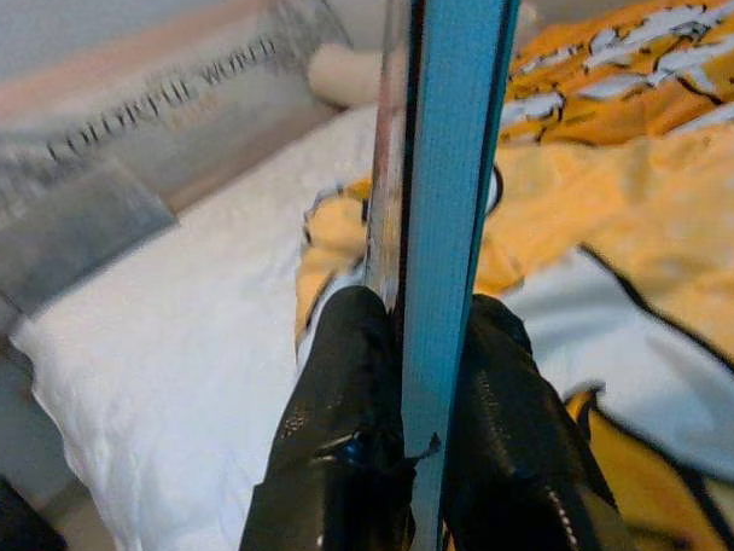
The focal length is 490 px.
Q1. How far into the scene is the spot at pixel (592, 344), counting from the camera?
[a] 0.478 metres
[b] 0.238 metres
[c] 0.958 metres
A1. b

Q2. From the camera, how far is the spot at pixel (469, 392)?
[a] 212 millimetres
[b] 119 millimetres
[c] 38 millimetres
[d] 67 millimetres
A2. d

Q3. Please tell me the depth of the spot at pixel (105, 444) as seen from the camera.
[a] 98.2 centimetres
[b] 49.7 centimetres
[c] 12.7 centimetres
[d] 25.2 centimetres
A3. b

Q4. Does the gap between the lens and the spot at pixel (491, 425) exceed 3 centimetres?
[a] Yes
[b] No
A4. a

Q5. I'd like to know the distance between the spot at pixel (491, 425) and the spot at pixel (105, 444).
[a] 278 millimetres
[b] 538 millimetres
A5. b

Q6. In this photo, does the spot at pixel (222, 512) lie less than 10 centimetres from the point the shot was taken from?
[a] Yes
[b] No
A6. b

